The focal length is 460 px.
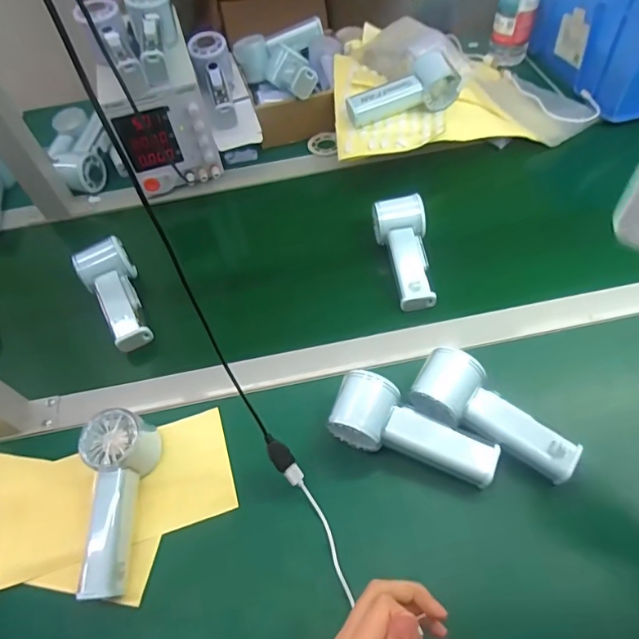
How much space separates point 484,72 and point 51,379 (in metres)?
1.011

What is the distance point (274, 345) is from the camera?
2.978 ft

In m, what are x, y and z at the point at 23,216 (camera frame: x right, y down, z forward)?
(-0.458, -0.159, 0.713)

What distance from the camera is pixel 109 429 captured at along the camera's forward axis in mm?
421

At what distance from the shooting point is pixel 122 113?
0.592 meters

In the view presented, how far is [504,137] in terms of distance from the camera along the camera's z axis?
26.38 inches

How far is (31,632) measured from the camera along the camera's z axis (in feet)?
1.239

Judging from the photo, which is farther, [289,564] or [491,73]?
[491,73]

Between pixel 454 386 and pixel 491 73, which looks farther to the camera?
pixel 491 73

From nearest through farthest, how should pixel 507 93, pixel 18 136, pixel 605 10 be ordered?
pixel 18 136
pixel 605 10
pixel 507 93

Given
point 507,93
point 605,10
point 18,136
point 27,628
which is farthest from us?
point 507,93

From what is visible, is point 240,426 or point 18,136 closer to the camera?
point 240,426

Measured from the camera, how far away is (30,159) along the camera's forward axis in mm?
617

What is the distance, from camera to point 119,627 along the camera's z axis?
380mm

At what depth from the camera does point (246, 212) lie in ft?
2.547

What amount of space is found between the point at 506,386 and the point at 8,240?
766 millimetres

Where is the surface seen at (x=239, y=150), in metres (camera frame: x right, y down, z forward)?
(-0.127, -0.269, 0.734)

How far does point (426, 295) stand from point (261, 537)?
30.6 cm

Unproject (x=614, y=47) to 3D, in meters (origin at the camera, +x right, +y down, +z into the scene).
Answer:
(0.428, -0.393, 0.667)

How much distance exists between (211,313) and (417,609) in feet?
2.086

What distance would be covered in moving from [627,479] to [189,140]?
0.670 metres

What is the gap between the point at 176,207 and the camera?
2.404 ft

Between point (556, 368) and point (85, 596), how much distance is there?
0.515 m
